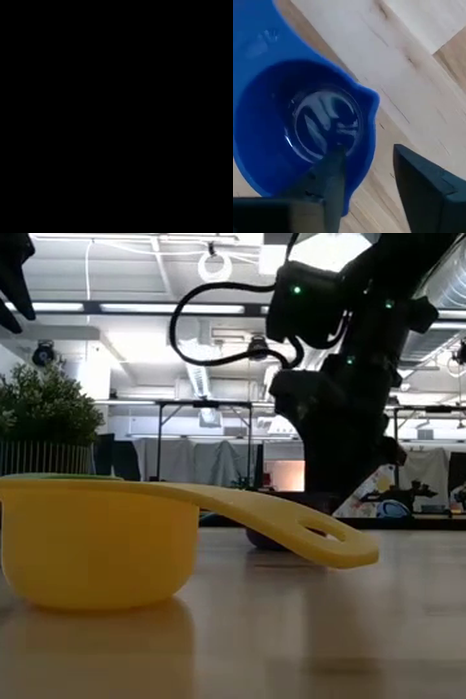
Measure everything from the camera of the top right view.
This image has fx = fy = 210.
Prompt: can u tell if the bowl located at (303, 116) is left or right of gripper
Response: Easy: left.

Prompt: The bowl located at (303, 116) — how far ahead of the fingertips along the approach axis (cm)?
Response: Something like 3.8 cm.

